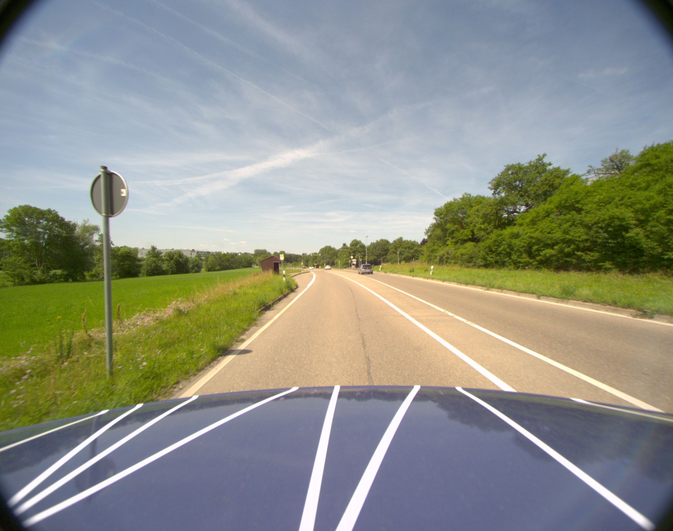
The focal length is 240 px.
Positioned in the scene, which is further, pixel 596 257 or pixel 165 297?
pixel 165 297

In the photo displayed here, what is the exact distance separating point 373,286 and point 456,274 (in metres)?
8.13

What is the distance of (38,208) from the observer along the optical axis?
56.9 m

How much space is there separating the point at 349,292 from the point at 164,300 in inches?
502

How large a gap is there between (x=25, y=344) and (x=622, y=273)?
2373cm

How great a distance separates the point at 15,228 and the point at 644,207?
330ft

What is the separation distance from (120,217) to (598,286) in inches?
559

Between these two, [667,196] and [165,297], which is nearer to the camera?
[667,196]

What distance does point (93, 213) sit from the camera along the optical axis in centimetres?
294

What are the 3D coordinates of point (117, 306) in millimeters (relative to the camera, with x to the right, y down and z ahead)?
(-13135, 2263, 14067)

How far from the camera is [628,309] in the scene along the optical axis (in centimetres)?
589

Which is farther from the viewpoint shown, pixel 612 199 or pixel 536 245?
pixel 536 245

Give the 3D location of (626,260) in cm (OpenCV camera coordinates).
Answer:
(1403, -36, 1150)

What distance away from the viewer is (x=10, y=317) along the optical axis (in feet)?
38.9

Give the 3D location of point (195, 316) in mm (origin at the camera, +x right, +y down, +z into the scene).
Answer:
(-4205, 1424, 7001)

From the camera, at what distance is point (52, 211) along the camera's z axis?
59.9 m

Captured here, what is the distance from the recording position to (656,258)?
10.9m

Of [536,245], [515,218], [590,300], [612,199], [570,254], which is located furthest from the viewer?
[515,218]

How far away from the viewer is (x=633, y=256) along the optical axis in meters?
11.4

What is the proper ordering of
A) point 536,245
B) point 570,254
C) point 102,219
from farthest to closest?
1. point 536,245
2. point 570,254
3. point 102,219

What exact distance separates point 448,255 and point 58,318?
3731 cm

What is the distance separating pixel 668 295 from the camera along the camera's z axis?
664 cm

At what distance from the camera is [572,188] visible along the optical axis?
16167mm
